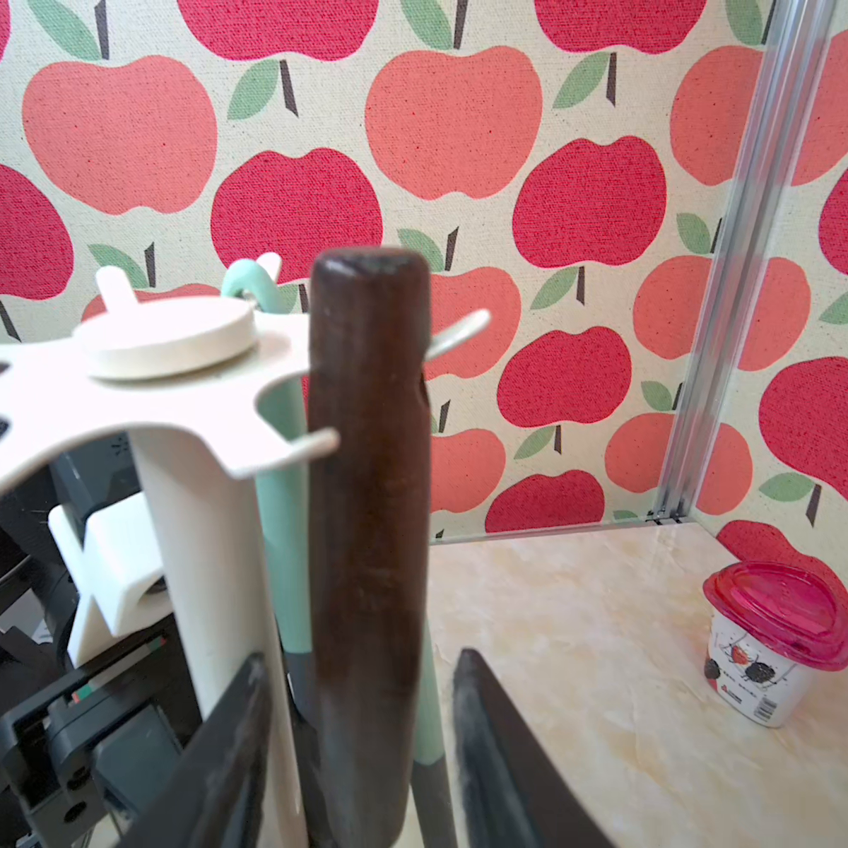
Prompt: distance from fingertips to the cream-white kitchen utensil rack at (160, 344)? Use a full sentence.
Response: From the end effector fingertips to the cream-white kitchen utensil rack at (160, 344) it is 7.2 centimetres.

